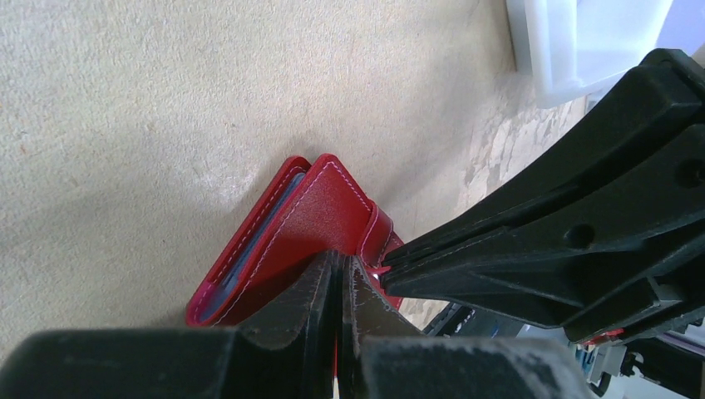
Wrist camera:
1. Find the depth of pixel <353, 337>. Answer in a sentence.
The distance between the lens and pixel <353, 337> is 6.9 cm.
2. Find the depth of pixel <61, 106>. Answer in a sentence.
The distance between the lens and pixel <61, 106> is 8.8 cm.
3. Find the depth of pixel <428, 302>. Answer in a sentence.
The distance between the lens and pixel <428, 302> is 26.6 cm.
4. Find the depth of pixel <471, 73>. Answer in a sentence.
The distance between the lens and pixel <471, 73> is 23.0 cm.
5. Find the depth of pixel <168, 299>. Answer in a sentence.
The distance between the lens and pixel <168, 299> is 12.0 cm.
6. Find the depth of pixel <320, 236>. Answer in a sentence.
The distance between the lens and pixel <320, 236> is 14.5 cm.
